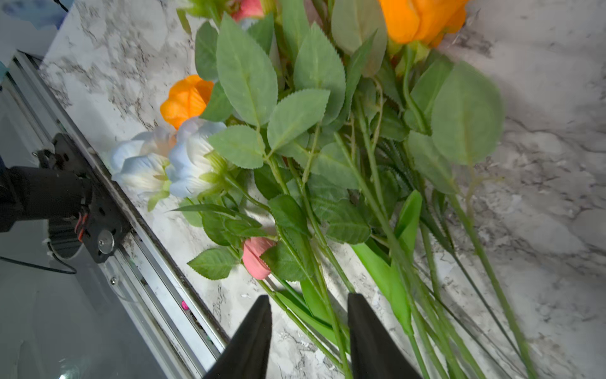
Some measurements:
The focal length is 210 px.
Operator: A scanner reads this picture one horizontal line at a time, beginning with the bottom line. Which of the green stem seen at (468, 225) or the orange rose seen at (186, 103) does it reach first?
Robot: the green stem
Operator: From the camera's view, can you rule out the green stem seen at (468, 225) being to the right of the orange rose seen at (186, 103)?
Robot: no
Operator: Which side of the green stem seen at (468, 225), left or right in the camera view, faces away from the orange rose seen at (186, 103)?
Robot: right
